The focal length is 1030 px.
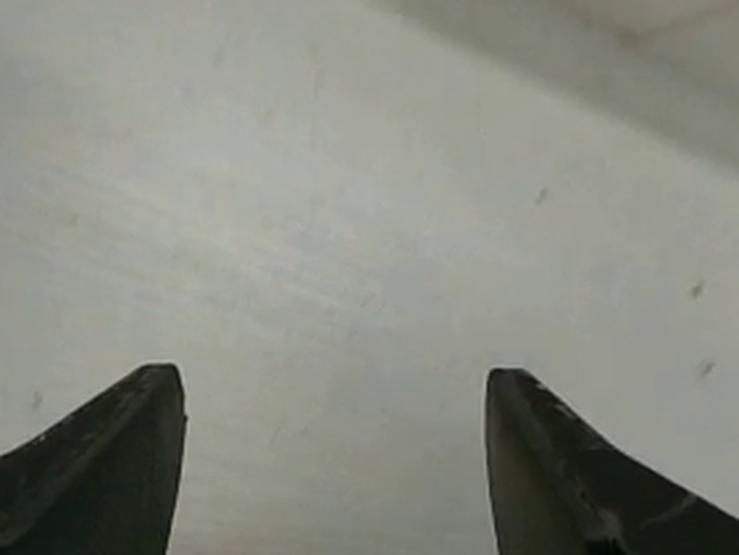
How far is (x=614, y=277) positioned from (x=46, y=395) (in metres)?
0.179

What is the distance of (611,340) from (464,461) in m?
0.067

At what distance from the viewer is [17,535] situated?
86mm

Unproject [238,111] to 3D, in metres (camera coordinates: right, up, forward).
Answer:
(-0.035, 0.044, 0.273)

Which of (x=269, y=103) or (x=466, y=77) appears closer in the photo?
(x=269, y=103)

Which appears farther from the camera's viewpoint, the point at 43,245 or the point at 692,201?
the point at 692,201

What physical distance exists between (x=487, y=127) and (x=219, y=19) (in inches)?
3.44

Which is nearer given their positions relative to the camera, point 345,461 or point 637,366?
point 345,461

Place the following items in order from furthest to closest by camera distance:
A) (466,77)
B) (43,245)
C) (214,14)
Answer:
(466,77) > (214,14) > (43,245)

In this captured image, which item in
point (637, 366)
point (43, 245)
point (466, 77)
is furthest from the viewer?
point (637, 366)

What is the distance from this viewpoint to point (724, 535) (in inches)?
3.36

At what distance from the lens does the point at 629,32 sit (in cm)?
33.1

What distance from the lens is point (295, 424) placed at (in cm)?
27.4

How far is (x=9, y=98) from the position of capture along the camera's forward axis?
24.6 centimetres

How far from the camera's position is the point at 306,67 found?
0.284 metres

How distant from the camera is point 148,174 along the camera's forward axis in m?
0.261

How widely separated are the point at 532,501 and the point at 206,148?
0.174 metres

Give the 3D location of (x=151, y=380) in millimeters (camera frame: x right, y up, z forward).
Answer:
(-29, -14, 139)

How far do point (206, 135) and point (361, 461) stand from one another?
0.318 feet

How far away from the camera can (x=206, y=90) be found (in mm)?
269

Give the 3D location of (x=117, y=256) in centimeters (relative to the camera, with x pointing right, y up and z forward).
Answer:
(-6.2, 0.5, 25.5)

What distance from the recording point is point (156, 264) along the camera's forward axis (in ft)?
0.851

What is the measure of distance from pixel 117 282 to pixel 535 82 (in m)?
0.146
